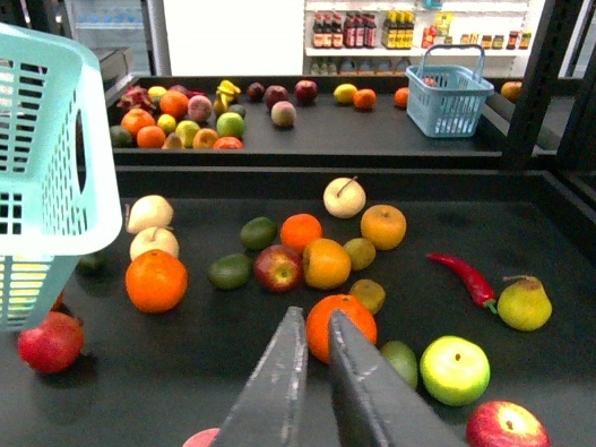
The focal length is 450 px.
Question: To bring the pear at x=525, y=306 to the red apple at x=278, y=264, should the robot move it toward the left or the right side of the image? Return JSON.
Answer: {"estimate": "left"}

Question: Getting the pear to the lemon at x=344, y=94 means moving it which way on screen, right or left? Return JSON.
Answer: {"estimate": "left"}

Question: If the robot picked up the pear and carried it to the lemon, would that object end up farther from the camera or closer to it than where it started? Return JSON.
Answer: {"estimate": "farther"}

